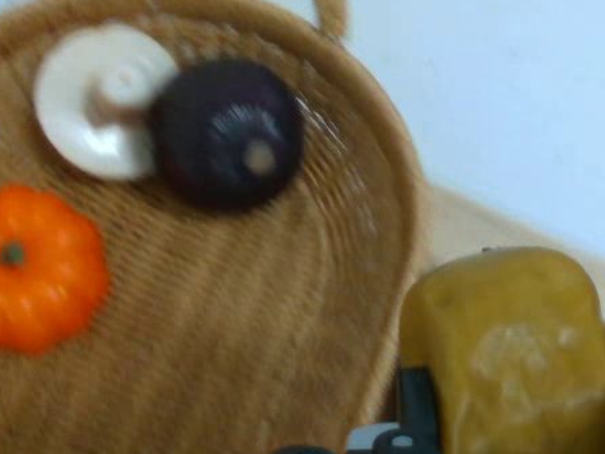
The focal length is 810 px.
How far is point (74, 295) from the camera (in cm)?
39.0
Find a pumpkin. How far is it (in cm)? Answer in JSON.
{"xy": [31, 256], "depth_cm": 38.4}
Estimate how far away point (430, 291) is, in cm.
19.6
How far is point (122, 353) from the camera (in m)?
0.427
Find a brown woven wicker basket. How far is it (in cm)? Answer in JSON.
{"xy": [242, 342], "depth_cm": 43.5}
